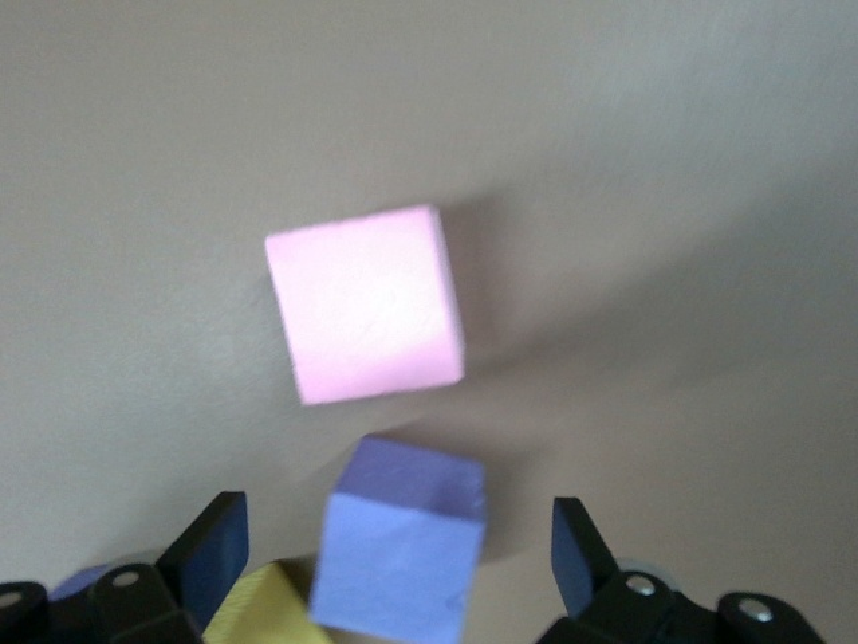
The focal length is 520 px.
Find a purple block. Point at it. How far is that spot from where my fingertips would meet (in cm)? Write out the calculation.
Where the fingertips would meet: at (400, 524), depth ≈ 16.4 cm
Purple block: at (406, 506), depth ≈ 19.9 cm
Ahead = object depth − fingertip depth = 19.9 − 16.4 = 3.5 cm
Right of the fingertips ≈ 0.0 cm
Down from the fingertips ≈ 0.6 cm
Distance = √(ahead² + right² + down²) = √(3.5² + 0.0² + 0.6²) = 3.6 cm
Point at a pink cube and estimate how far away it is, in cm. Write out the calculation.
Pixel: (362, 285)
Edge pixels: (350, 220), (384, 394)
Size in pixels = √((384 − 350)² + (394 − 220)²) = 177 px
Real size ≈ 6.3 cm
Distance = focal length × real size ÷ size in pixels = 520 × 6.3 ÷ 177 = 18.5 cm
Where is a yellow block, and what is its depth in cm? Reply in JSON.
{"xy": [263, 611], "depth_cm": 24.6}
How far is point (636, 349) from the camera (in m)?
0.24
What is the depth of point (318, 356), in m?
0.19
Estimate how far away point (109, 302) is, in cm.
25.5
